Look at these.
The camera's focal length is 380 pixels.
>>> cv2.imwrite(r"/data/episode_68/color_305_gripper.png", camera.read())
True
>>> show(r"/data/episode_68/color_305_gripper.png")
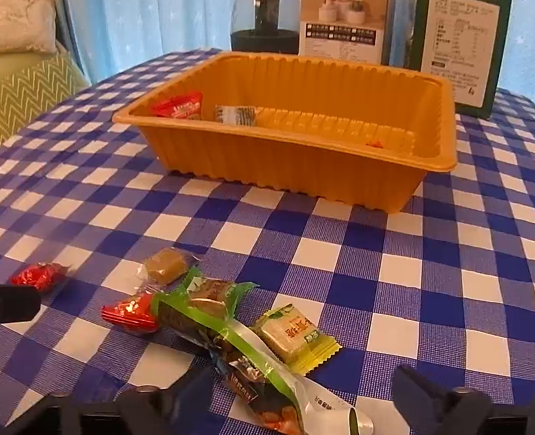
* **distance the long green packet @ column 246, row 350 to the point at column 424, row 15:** 47.0 centimetres
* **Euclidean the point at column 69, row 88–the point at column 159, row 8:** 43.3 centimetres
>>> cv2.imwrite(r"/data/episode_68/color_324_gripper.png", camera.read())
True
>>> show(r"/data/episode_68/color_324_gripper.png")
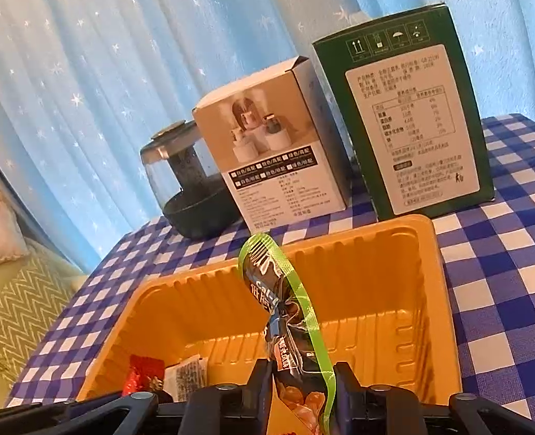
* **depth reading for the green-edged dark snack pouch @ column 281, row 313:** 14.9 centimetres
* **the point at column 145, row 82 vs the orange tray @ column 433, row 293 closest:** the orange tray @ column 433, row 293
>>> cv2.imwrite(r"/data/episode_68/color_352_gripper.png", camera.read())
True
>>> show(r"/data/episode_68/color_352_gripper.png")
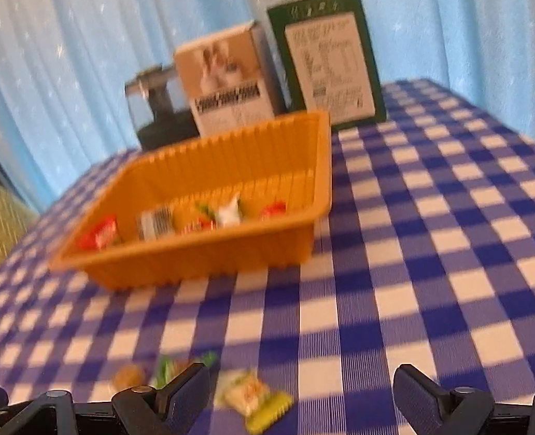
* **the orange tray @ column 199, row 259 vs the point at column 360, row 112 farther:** the point at column 360, row 112
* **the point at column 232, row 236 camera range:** 28.0 centimetres
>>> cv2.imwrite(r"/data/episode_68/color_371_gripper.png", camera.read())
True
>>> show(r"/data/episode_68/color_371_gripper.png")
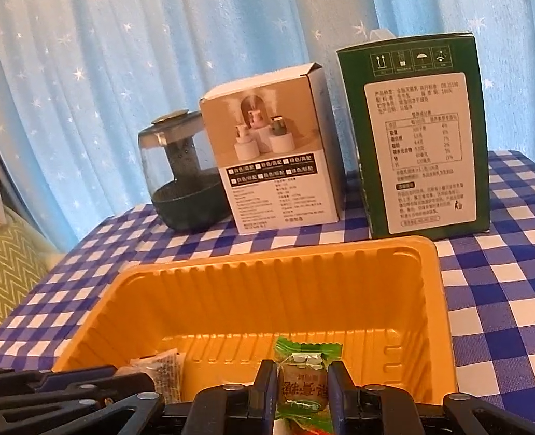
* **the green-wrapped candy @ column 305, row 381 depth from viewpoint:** 12.9 centimetres
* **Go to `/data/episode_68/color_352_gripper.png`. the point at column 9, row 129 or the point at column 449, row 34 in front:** the point at column 449, row 34
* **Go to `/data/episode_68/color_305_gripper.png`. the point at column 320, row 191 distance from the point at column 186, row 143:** 11.6 centimetres
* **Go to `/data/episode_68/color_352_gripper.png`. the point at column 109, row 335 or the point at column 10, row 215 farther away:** the point at column 10, row 215
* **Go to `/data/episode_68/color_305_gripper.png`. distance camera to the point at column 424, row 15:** 42.7 centimetres
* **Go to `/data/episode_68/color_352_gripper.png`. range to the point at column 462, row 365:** 19.4 centimetres
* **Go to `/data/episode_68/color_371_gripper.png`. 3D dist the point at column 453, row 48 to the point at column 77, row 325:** 48.9 centimetres
